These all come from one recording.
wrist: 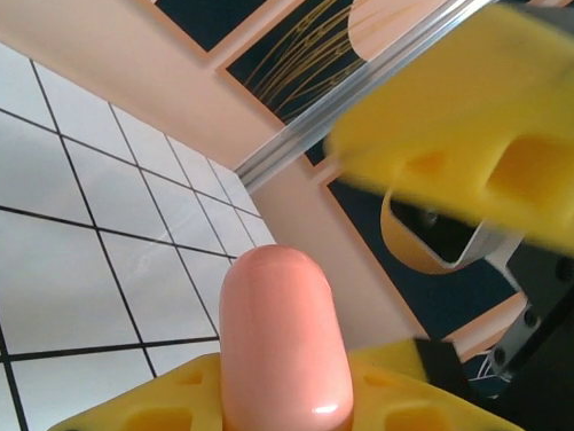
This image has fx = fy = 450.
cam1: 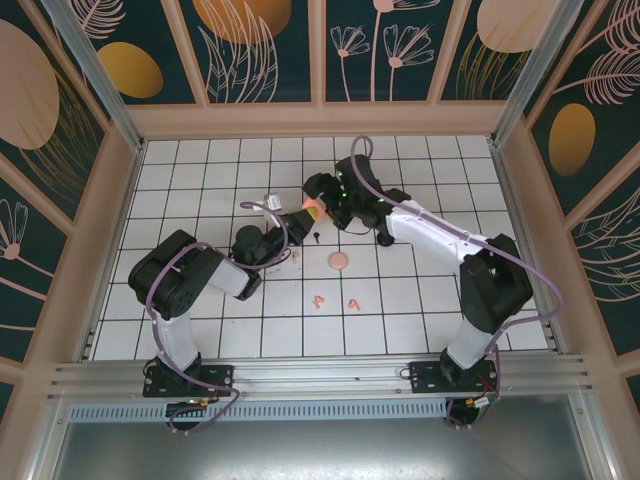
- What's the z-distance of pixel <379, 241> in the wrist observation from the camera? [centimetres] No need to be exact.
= 74
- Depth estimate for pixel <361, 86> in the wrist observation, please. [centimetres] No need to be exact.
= 77
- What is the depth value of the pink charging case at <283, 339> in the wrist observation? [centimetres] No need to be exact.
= 7
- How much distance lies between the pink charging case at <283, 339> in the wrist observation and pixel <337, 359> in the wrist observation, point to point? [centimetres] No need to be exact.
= 1
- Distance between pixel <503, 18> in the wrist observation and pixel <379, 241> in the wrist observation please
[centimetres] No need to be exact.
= 68
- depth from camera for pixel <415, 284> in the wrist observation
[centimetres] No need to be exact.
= 70
